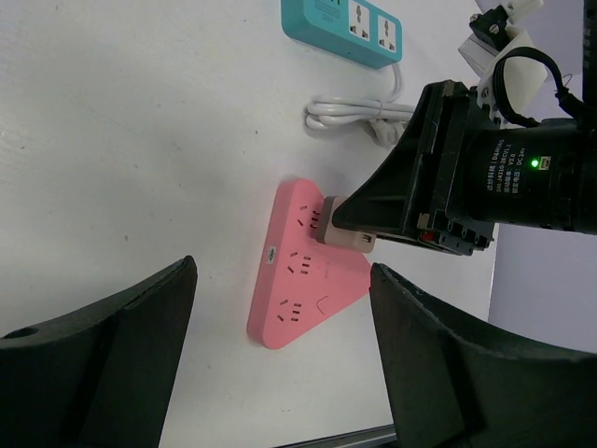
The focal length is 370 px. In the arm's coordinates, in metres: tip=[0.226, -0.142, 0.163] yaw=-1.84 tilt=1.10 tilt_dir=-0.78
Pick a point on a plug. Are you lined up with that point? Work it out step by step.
Plug: pixel (359, 242)
Going straight down, the gripper lands at: (139, 250)
Error right in the picture ≈ 0.142 m
Error up in the picture ≈ 0.007 m
Picture right, in the arm's axes = (cos(yaw), sin(yaw)) = (cos(-1.84), sin(-1.84)) = (-0.266, -0.964)
Picture up, in the arm's axes = (-sin(yaw), cos(yaw)) = (0.964, -0.266)
Move = error right * picture right + error up * picture up = 0.142 * (-0.266, -0.964) + 0.007 * (0.964, -0.266) = (-0.031, -0.139) m
Target = tip + move = (0.226, -0.142) + (-0.031, -0.139) = (0.195, -0.281) m
Distance to move = sqrt((-0.031)^2 + (-0.139)^2) = 0.142 m
Lined up (within 0.02 m)? 0.142 >= 0.02, so no
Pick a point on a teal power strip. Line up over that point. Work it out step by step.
Teal power strip: pixel (355, 30)
Going straight down, the gripper lands at: (139, 250)
Error right in the picture ≈ 0.193 m
Error up in the picture ≈ 0.219 m
Picture right, in the arm's axes = (cos(yaw), sin(yaw)) = (cos(-1.84), sin(-1.84)) = (-0.266, -0.964)
Picture up, in the arm's axes = (-sin(yaw), cos(yaw)) = (0.964, -0.266)
Move = error right * picture right + error up * picture up = 0.193 * (-0.266, -0.964) + 0.219 * (0.964, -0.266) = (0.160, -0.244) m
Target = tip + move = (0.226, -0.142) + (0.160, -0.244) = (0.386, -0.386) m
Distance to move = sqrt(0.160^2 + (-0.244)^2) = 0.292 m
Lined up before the move (within 0.02 m)? 0.292 >= 0.02, so no
